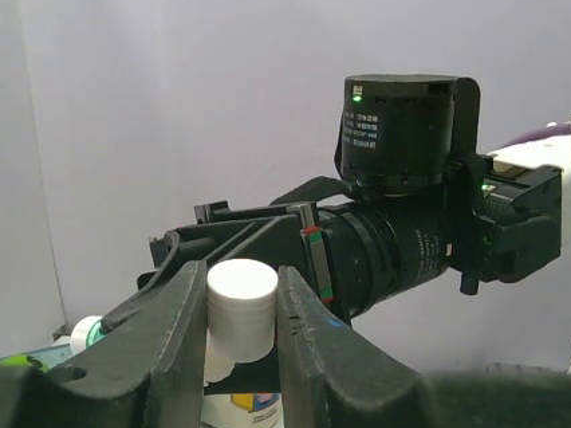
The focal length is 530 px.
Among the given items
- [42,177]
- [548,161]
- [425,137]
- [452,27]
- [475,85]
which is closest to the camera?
[425,137]

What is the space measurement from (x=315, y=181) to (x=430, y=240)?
0.230ft

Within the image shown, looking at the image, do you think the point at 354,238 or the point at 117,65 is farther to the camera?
the point at 117,65

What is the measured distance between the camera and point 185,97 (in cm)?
79.4

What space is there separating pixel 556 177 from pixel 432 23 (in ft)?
1.447

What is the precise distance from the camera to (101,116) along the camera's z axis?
2.728 feet

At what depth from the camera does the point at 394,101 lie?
0.837ft

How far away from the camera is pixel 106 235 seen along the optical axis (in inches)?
35.33

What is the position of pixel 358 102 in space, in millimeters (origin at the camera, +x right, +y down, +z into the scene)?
(36, -55, 264)

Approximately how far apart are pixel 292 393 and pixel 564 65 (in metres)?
0.719

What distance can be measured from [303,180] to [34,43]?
19.11 inches

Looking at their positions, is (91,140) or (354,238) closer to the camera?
(354,238)

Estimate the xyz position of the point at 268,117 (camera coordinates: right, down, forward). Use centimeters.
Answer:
(-2.5, -14.3, 77.8)

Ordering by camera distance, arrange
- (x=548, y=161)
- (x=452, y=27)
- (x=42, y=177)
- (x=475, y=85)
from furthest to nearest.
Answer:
(x=42, y=177) → (x=452, y=27) → (x=548, y=161) → (x=475, y=85)

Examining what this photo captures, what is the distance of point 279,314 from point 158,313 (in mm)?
33

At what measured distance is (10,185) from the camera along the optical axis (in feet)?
2.677

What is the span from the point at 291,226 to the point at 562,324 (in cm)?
73.5

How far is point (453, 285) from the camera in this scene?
810 mm

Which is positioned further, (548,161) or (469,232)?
(548,161)

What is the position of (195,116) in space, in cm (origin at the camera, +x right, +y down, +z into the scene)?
(-13.9, -15.0, 80.1)

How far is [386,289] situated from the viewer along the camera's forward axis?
0.903ft

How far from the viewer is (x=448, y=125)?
26.9 cm

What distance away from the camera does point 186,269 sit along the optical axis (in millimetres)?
136
